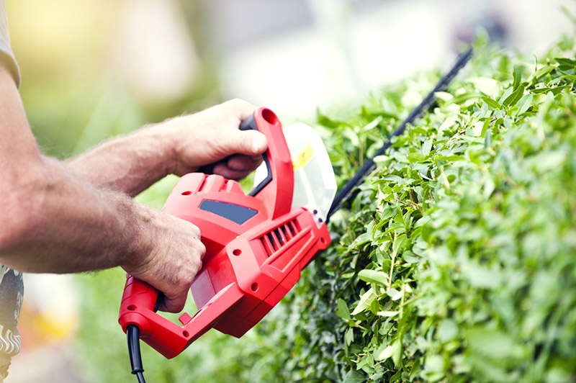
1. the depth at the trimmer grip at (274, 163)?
about 0.817m
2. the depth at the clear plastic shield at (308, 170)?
about 0.850m
